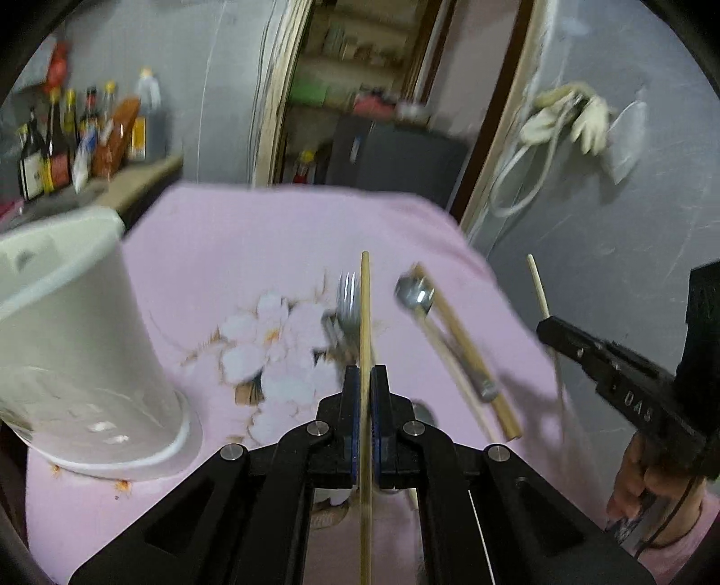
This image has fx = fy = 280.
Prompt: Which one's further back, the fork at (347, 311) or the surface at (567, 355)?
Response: The fork at (347, 311) is deeper.

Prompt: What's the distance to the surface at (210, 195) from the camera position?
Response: Looks like 34.2 centimeters.

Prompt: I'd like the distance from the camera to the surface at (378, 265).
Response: About 31.4 centimeters.

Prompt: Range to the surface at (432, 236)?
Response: Roughly 36.9 centimeters from the viewpoint.

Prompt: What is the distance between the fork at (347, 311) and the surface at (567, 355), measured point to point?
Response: 16.3 centimeters or so.

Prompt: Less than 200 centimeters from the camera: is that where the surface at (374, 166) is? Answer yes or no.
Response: Yes.

